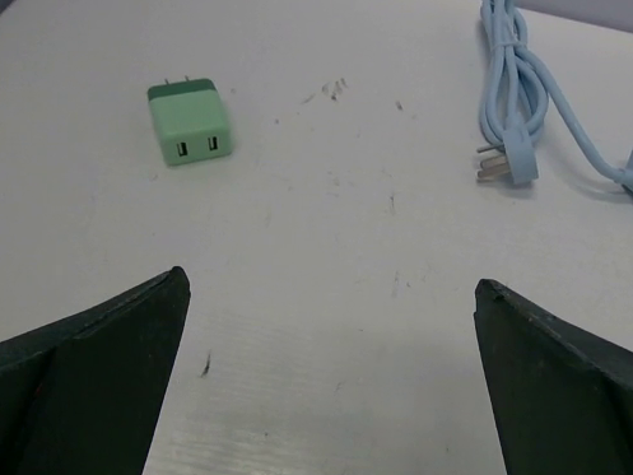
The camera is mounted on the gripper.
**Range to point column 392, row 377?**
About 24.4 cm from the camera.

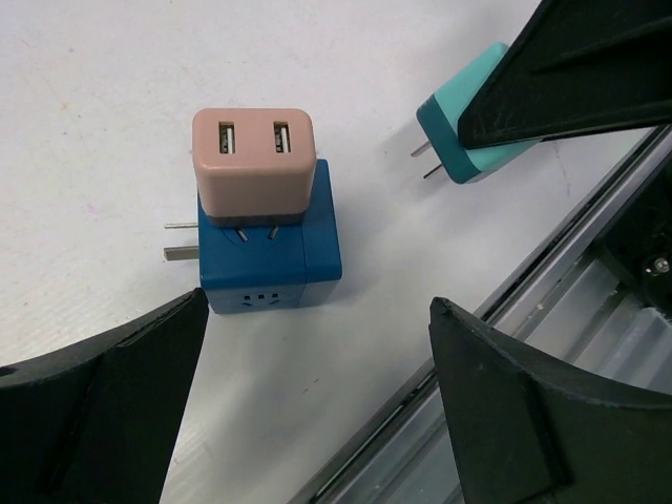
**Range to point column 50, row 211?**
About 21.7 cm from the camera.

